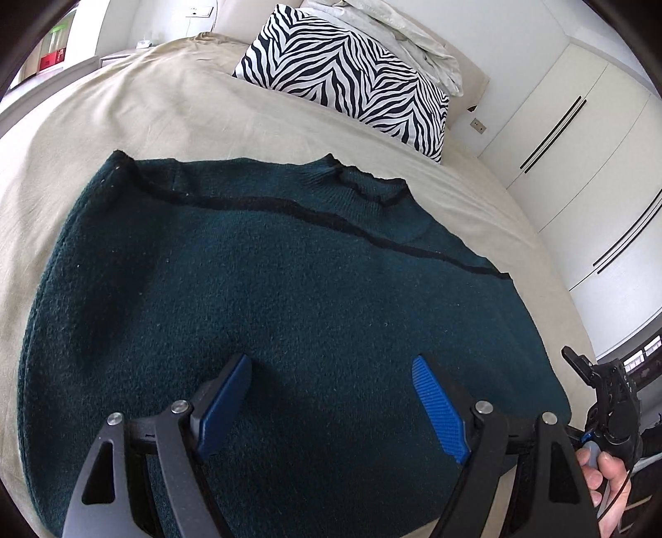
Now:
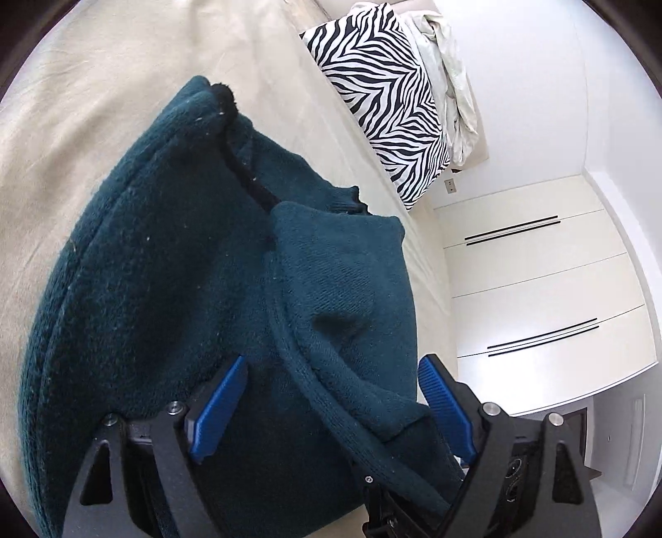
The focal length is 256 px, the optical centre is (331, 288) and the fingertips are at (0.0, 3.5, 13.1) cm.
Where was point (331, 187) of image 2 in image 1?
[295, 167]
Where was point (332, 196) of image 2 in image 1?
[299, 173]
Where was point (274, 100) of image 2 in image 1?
[211, 132]
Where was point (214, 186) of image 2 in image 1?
[143, 217]
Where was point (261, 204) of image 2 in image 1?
[204, 206]
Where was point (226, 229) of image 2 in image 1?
[161, 243]
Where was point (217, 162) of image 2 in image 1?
[140, 199]
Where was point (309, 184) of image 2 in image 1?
[264, 175]
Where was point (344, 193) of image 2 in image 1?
[316, 165]
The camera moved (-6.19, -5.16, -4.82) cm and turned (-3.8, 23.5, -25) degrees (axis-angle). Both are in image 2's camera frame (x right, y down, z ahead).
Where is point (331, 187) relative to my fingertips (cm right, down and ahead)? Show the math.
Match in image 1: (295, 167)
Lens distortion: small
Corrected for the turn = (295, 167) rotated by (3.8, -23.5, 25) degrees = (246, 102)
Disparity in x = 246 - 331 = -85 px
Pixels from centre = 246 - 331 = -85 px
Depth = (focal length * move right - pixels from centre * move ahead) / disparity = (256 * (-6.19) - (-85) * (-4.82)) / (-85) = (-1584.64 - 409.7) / (-85) = -1994.34 / (-85) = 23.5 cm
Right of the camera ~ 0.0 cm
Down from the camera ~ -9.7 cm
From the fingertips = (right, down, depth) - fingertips = (0.0, -9.7, 23.5) - (0.0, 3.5, 13.1) = (0.0, -13.2, 10.4) cm
If I closed now, would that point be between the fingertips? no
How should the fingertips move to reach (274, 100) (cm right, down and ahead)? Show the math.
Match in image 1: (211, 132)
Lens distortion: too large to triangulate
Depth by eye ~ 20.0 cm
Right of the camera ~ -5.6 cm
Down from the camera ~ -18.7 cm
From the fingertips = (right, down, depth) - fingertips = (-5.6, -18.7, 20.0) - (0.0, 3.5, 13.1) = (-5.6, -22.2, 6.9) cm
If I closed now, would that point be between the fingertips? no
